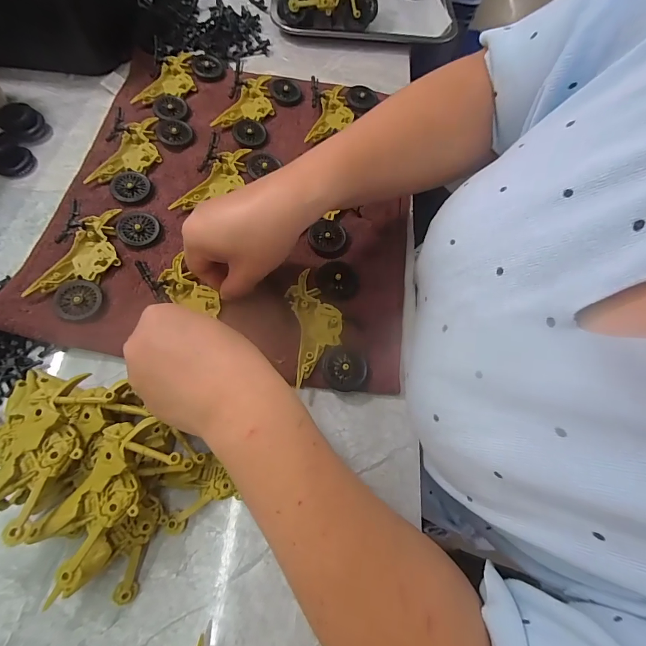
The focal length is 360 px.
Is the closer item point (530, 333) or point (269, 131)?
point (530, 333)

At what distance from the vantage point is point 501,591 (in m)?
0.20

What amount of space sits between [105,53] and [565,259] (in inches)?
21.71

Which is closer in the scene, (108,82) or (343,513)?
(343,513)

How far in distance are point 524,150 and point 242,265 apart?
20.5 cm

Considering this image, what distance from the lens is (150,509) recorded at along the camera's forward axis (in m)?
0.24

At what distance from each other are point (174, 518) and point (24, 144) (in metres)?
0.42

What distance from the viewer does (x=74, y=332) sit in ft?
0.97

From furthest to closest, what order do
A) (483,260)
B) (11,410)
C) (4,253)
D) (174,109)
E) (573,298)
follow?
(174,109), (4,253), (11,410), (483,260), (573,298)

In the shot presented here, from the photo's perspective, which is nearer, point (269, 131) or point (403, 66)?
point (269, 131)

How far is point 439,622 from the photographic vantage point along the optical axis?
0.17 meters

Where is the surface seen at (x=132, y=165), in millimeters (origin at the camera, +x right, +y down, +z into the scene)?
(-197, -164, 374)

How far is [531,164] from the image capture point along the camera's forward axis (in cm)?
21.7

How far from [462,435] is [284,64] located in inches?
20.35

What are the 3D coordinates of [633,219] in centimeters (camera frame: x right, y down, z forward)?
(14.0, -4.7, 16.2)

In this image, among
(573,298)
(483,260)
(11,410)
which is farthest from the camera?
(11,410)

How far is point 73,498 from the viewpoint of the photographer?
0.725 ft

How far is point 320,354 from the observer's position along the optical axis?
0.984 feet

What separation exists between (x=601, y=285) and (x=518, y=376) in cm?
5.7

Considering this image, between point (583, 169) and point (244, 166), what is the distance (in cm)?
30.7

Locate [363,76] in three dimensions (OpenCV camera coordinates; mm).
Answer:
(54, -329, 482)

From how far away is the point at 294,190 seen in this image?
9.55 inches

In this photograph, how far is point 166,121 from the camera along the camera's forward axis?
0.40 meters
